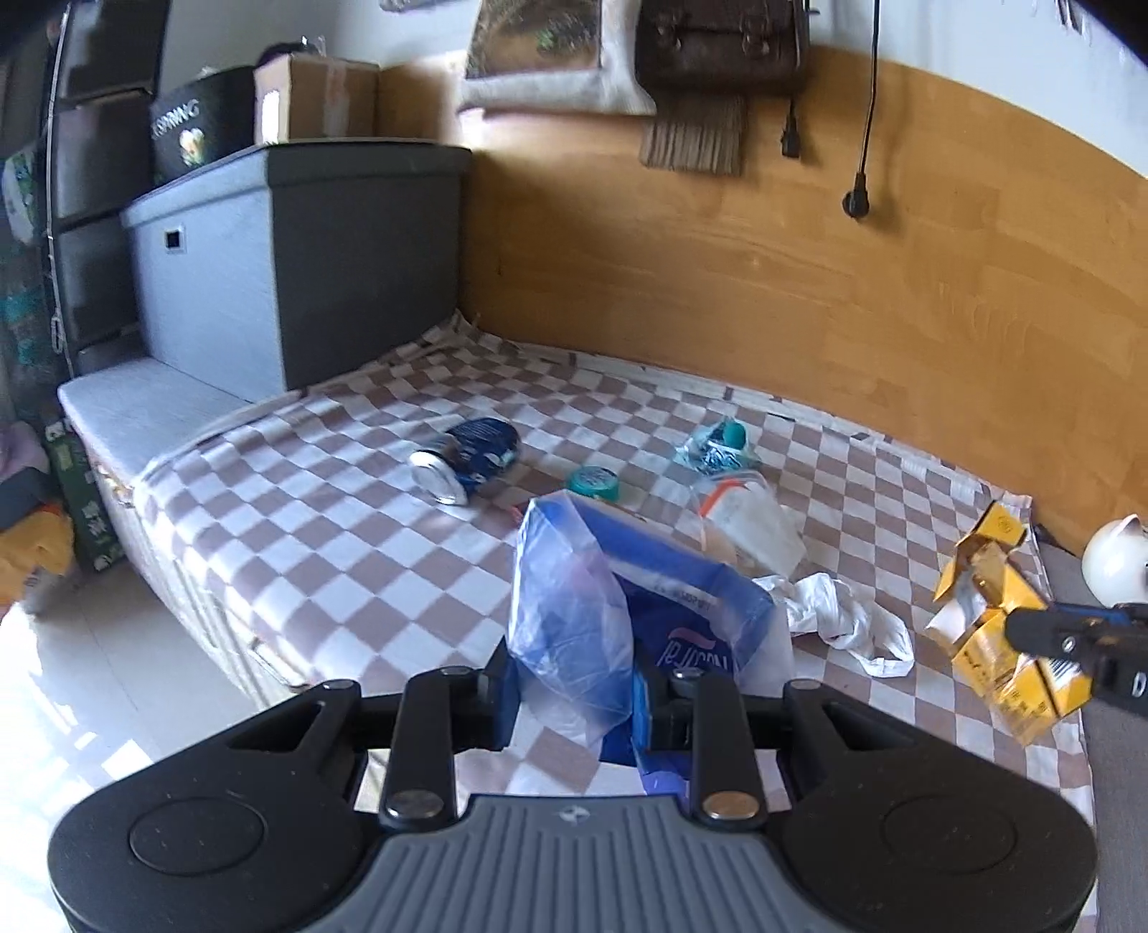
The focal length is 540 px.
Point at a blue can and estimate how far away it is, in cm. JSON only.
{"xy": [470, 456], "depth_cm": 47.4}
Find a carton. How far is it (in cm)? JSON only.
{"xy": [997, 631], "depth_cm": 17.3}
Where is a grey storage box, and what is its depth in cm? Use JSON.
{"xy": [323, 251], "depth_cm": 57.0}
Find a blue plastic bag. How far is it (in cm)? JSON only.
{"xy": [574, 610], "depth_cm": 12.0}
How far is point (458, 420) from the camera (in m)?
0.631
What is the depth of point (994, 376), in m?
0.506
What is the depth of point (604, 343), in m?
0.776
